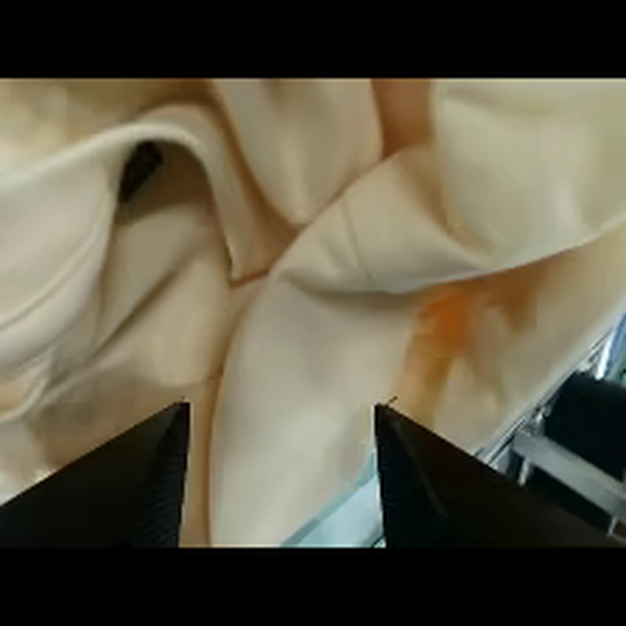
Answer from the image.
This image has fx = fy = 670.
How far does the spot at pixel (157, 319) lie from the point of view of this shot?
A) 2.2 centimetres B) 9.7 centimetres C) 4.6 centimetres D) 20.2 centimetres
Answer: D)
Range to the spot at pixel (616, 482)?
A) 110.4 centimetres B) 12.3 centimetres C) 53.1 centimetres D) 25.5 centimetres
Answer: C)
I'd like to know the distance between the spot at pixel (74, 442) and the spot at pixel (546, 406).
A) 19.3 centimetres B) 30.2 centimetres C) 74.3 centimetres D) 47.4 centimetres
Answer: D)
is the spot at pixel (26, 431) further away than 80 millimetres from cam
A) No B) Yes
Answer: B)
